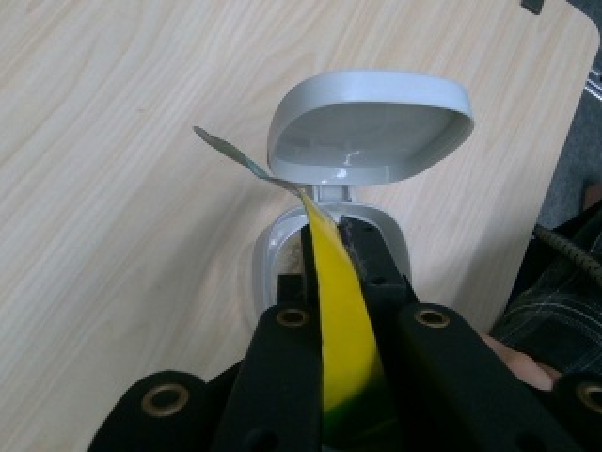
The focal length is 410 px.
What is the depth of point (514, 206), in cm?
34.7
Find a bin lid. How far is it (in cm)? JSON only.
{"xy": [369, 125], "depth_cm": 15.9}
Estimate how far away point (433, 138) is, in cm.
16.4
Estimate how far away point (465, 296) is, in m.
0.321
